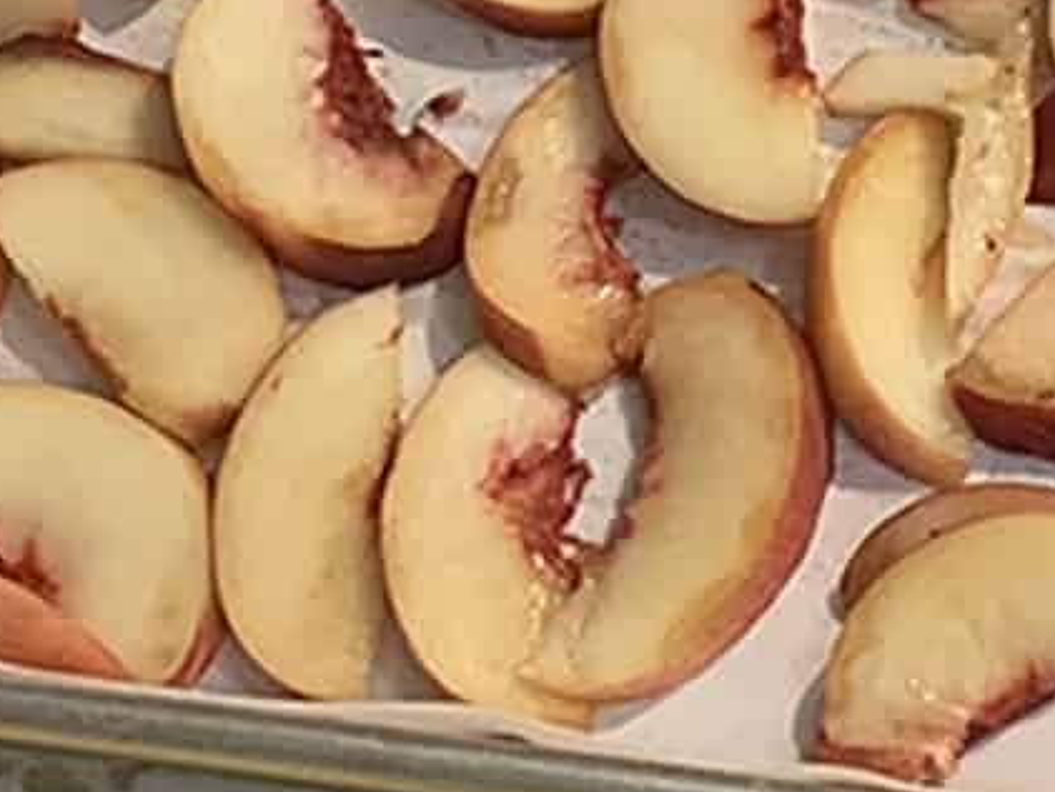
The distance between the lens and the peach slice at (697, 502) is 28.1in.
